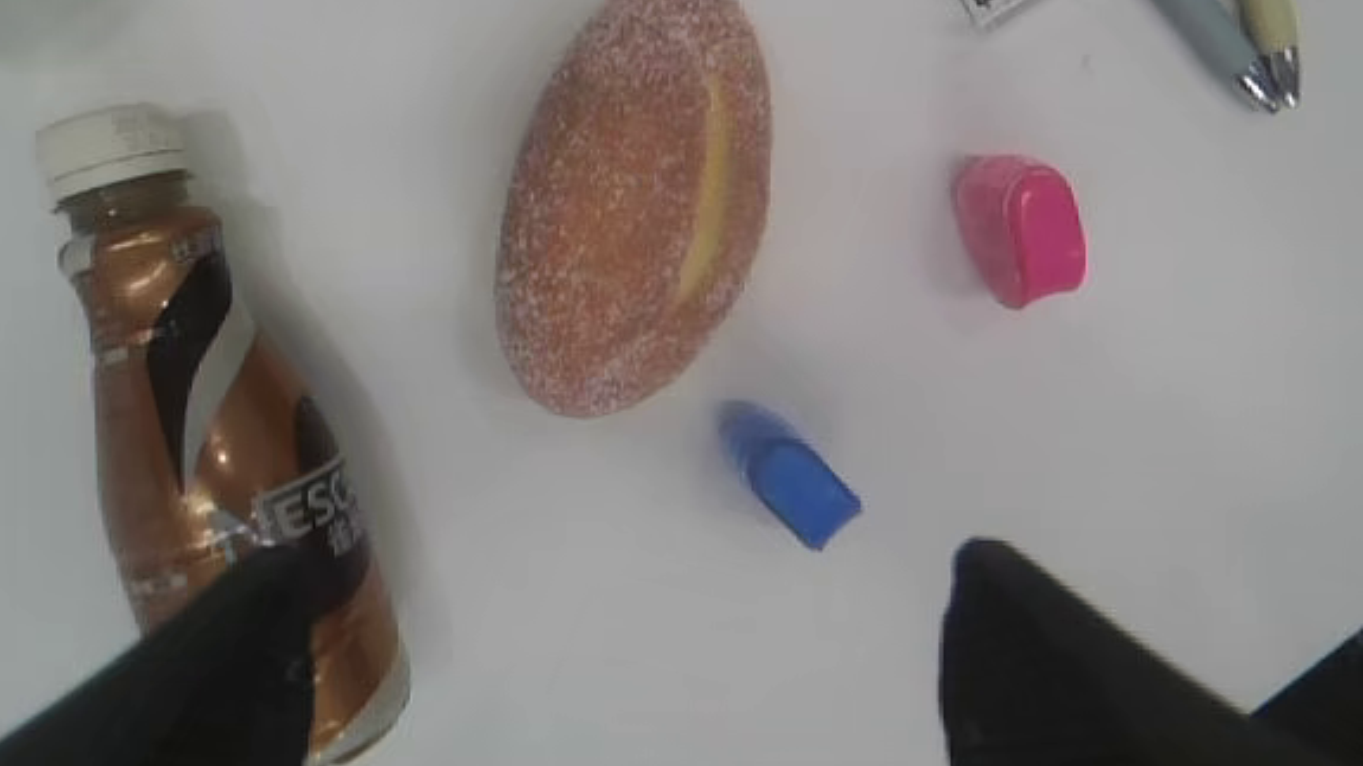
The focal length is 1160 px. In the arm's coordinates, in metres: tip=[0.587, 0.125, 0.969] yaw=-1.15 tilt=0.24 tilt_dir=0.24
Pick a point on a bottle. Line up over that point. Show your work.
Bottle: at (221, 466)
Spot straight below the gripper: (589, 369)
Offset right in the image ≈ -0.085 m
Offset up in the image ≈ -0.022 m
Image right, in the arm's axes = (cos(yaw), sin(yaw)) = (cos(-1.15), sin(-1.15)) = (0.408, -0.913)
Image up, in the arm's axes = (-sin(yaw), cos(yaw)) = (0.913, 0.408)
Move = offset right × image right + offset up × image up = -0.085 × (0.408, -0.913) + (-0.022) × (0.913, 0.408) = (-0.055, 0.069) m
Target = tip + move = (0.587, 0.125) + (-0.055, 0.069) = (0.532, 0.194) m
Length of the move = √((-0.055)² + 0.069²) = 0.088 m
Lined up before the move (within 0.02 m)? 0.088 ≥ 0.02, so no
